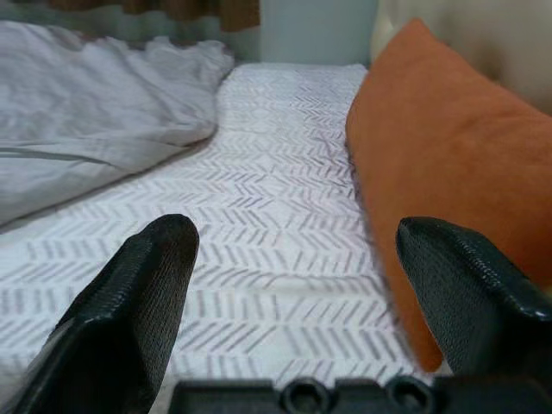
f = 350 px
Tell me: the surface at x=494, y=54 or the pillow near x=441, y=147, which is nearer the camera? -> pillow near x=441, y=147
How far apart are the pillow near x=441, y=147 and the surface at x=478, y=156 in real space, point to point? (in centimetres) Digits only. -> 4.9
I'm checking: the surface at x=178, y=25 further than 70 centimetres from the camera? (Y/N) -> Y
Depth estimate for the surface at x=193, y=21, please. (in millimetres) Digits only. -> 967
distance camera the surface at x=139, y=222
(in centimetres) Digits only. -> 47.1
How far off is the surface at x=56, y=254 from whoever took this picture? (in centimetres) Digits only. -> 41.4
